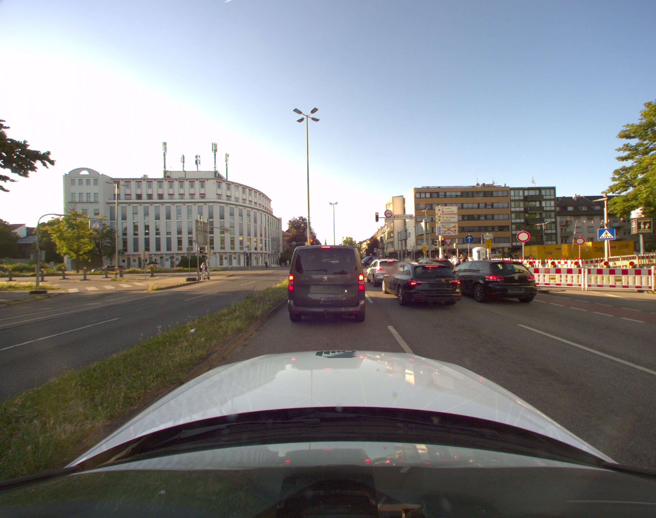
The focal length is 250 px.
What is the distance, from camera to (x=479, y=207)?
196ft

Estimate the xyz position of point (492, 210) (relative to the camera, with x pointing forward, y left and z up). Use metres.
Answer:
(59.69, -38.95, 11.40)

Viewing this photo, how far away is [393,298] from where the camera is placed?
959cm

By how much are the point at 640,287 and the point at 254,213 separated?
6671cm

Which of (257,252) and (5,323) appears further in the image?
(257,252)

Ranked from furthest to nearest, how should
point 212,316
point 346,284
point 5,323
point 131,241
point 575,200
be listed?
1. point 575,200
2. point 131,241
3. point 5,323
4. point 212,316
5. point 346,284

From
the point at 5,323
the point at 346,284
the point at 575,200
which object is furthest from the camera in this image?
the point at 575,200

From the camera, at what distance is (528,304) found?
26.1 feet

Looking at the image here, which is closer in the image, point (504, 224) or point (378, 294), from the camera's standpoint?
point (378, 294)

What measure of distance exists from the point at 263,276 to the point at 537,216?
68.8m

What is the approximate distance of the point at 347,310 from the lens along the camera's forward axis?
5.53m

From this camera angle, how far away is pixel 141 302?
1054 cm

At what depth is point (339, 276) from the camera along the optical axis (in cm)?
561

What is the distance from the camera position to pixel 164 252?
185 feet

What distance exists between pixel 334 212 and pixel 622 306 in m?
51.0

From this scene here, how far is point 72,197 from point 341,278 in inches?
3071

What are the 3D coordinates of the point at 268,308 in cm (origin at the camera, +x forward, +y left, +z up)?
(701, 184, -144)

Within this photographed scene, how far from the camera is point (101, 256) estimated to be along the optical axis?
5427 cm

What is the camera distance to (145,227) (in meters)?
62.8

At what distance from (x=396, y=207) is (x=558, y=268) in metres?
57.3

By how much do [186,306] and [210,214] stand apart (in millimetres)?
55449

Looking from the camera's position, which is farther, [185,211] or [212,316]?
[185,211]

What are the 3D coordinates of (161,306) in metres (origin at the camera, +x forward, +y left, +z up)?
(8.96, 6.24, -1.78)
